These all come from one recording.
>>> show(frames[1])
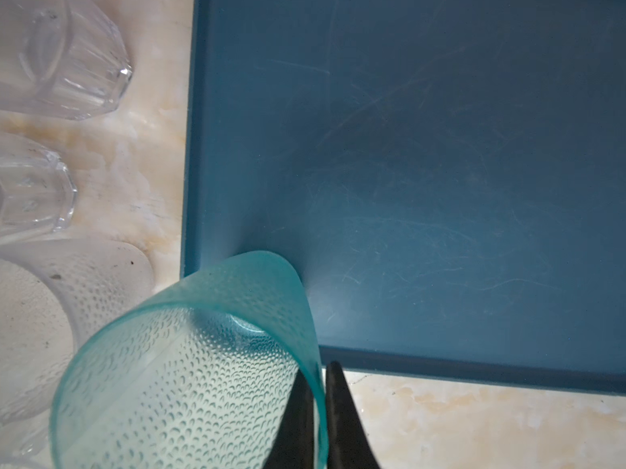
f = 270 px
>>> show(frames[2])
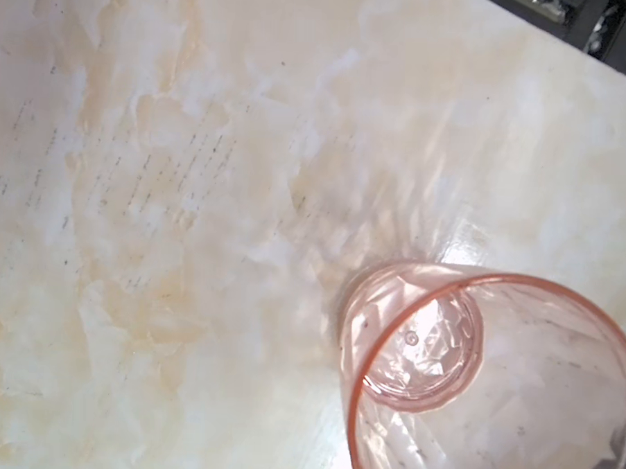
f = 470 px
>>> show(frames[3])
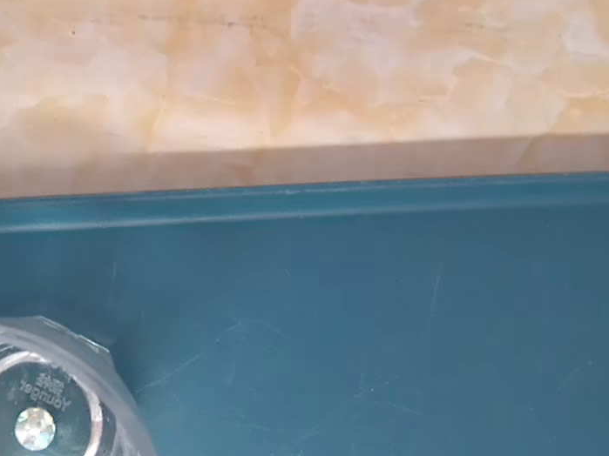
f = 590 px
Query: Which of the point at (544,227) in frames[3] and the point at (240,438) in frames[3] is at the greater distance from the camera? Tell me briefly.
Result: I'd go with the point at (544,227) in frames[3].
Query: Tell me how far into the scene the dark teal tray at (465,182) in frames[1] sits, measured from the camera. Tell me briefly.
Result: Depth: 7.2 in.
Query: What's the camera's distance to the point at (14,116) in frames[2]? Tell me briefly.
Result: Looks like 7.2 in.
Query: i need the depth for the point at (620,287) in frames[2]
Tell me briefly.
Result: Roughly 8.1 in from the viewpoint.
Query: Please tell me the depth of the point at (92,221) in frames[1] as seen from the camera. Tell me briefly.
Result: Close to 7.5 in.
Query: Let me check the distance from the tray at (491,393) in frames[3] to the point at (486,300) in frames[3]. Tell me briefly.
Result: Straight line: 1.2 in.
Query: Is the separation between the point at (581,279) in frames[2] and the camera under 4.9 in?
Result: no
